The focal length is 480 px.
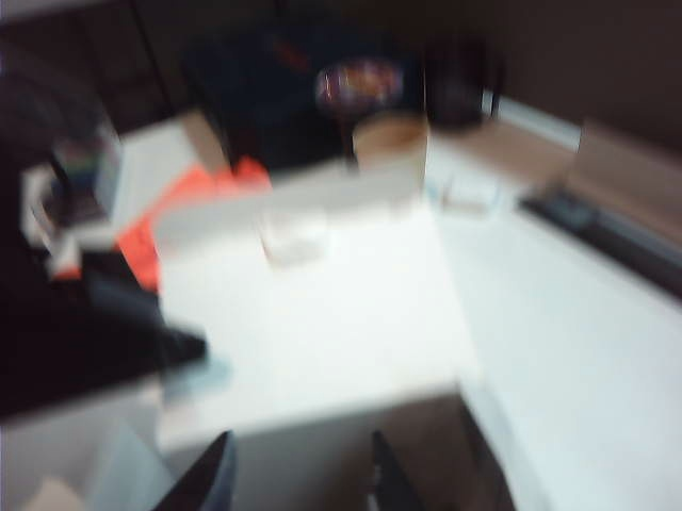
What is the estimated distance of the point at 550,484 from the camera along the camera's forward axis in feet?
1.015

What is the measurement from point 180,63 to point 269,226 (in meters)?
0.696

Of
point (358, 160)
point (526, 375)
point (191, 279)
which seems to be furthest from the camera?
point (358, 160)

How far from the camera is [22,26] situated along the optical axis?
1.983 m

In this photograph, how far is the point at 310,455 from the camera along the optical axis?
192 millimetres

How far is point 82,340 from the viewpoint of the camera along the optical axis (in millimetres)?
164

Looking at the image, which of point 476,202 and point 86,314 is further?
point 476,202

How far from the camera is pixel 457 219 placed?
522mm

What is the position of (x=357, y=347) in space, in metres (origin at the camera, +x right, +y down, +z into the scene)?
(0.004, 0.037, 0.189)

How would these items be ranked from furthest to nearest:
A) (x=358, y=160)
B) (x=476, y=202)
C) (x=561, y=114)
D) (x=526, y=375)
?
(x=561, y=114) > (x=476, y=202) > (x=358, y=160) > (x=526, y=375)

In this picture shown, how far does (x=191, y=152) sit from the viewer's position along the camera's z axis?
72.3 centimetres

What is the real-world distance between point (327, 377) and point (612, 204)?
0.443 metres

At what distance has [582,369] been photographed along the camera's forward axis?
36.8cm

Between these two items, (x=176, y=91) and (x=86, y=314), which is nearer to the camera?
(x=86, y=314)

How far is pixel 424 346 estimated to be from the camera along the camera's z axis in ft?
0.609

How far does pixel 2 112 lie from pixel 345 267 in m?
0.140

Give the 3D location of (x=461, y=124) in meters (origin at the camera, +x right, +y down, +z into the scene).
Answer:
(0.155, -0.175, 0.654)

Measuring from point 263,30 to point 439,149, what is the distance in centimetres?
39.6

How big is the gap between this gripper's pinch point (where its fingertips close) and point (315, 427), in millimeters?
91

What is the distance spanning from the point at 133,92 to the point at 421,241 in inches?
97.87

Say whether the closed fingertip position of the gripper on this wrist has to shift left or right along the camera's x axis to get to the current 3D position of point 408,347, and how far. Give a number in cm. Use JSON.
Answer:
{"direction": "right", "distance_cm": 3.3}

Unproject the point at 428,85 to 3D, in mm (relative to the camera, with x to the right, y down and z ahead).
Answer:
(109, -224, 647)

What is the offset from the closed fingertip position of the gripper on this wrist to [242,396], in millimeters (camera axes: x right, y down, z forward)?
(-31, 17, 88)

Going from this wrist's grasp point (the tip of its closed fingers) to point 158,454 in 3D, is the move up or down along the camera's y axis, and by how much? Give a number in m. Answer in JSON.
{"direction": "down", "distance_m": 0.034}

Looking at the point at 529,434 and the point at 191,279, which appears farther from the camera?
the point at 529,434

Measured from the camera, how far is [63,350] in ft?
0.536

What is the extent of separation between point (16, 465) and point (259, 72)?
0.528m
